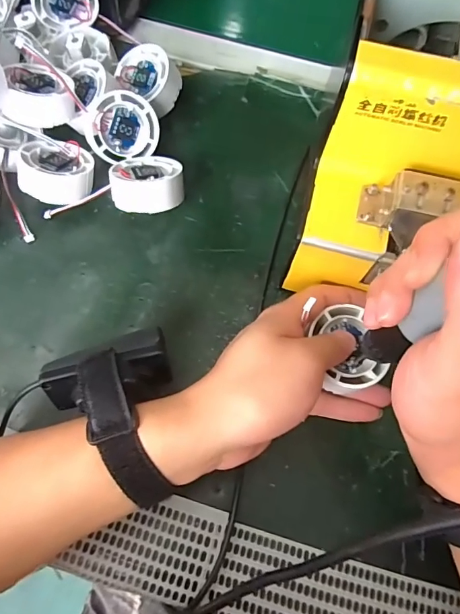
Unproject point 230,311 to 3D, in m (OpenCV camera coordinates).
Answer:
(0.000, 0.003, 0.318)

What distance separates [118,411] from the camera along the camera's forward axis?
0.210m

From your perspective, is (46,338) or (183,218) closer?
(46,338)

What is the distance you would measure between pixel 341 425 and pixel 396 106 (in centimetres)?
19.9

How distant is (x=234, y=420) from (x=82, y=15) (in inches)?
14.90

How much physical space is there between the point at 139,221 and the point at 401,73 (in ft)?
0.676

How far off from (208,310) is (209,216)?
0.076 meters

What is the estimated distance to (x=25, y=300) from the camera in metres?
0.311

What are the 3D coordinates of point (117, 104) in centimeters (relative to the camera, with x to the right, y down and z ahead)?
(-8.6, -15.4, 32.4)

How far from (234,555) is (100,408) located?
12.5 cm

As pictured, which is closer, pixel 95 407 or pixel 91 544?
pixel 95 407

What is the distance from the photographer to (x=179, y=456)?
0.692ft

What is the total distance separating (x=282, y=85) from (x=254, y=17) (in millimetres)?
487

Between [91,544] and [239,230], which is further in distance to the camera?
[239,230]

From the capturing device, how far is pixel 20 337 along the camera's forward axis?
0.299 m

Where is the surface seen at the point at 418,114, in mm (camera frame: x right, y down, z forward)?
(94, -97, 220)

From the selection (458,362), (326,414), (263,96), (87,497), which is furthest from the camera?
(263,96)

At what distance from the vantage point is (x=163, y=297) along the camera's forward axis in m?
0.309

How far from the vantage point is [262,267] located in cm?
33.0

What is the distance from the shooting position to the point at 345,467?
0.286 m

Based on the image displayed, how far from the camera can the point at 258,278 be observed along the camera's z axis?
32.8cm

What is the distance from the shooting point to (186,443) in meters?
0.209

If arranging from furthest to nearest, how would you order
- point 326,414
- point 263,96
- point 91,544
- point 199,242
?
point 263,96 → point 199,242 → point 326,414 → point 91,544
